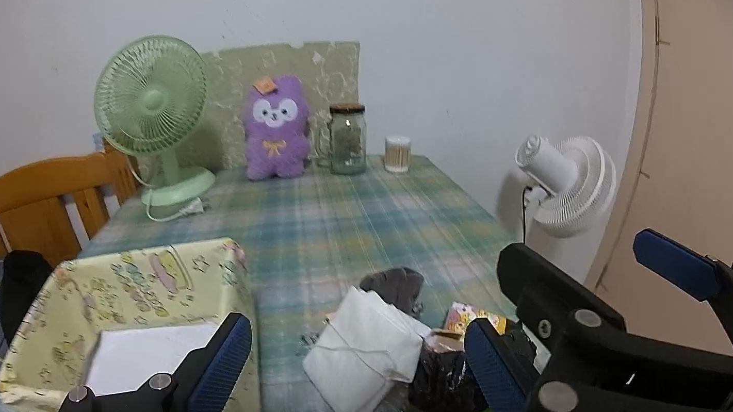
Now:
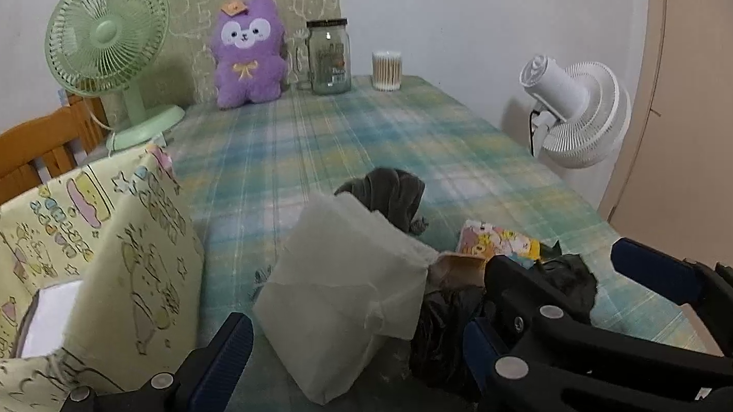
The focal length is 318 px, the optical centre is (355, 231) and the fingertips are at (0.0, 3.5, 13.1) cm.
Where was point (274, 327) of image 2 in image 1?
[319, 375]
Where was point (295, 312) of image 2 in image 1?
[337, 366]
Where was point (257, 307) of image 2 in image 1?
[306, 362]
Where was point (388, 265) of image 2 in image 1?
[398, 339]
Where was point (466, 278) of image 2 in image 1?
[447, 346]
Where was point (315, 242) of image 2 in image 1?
[352, 323]
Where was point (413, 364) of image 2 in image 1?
[411, 397]
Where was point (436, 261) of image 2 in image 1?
[429, 335]
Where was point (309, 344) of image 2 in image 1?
[344, 386]
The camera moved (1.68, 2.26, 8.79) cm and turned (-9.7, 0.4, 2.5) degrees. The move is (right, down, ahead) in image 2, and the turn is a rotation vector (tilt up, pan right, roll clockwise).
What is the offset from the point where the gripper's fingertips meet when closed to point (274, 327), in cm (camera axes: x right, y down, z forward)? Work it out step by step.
In image 1: (319, 375)
Lens distortion: small
Without the rotation = (319, 375) rotated by (9.7, -0.4, -2.5) degrees = (324, 316)
Parallax in x = 324 - 274 = 50 px
Pixels from centre = 324 - 355 = -31 px
Depth = (focal length * move right - pixels from centre * move ahead) / parallax = (318 * 1.68 - (-31) * 8.79) / 50 = (534.24 - (-272.49)) / 50 = 806.73 / 50 = 16.1 cm
Right of the camera ≈ -4.3 cm
Down from the camera ≈ 5.1 cm
From the fingertips = (right, down, depth) - fingertips = (-4.3, 5.1, 16.1) - (0.0, 3.5, 13.1) = (-4.3, 1.6, 3.0) cm
Is that point where the fingertips would close? no
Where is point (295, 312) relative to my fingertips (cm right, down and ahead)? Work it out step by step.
In image 1: (337, 366)
Lens distortion: small
Without the rotation = (337, 366) rotated by (9.7, -0.4, -2.5) degrees = (340, 307)
Parallax in x = 340 - 295 = 45 px
Pixels from centre = 340 - 355 = -15 px
Depth = (focal length * move right - pixels from centre * move ahead) / parallax = (318 * 1.68 - (-15) * 8.79) / 45 = (534.24 - (-131.85)) / 45 = 666.09 / 45 = 14.8 cm
Right of the camera ≈ -2.9 cm
Down from the camera ≈ 3.9 cm
From the fingertips = (right, down, depth) - fingertips = (-2.9, 3.9, 14.8) - (0.0, 3.5, 13.1) = (-2.9, 0.4, 1.7) cm
Is that point where the fingertips would close? no
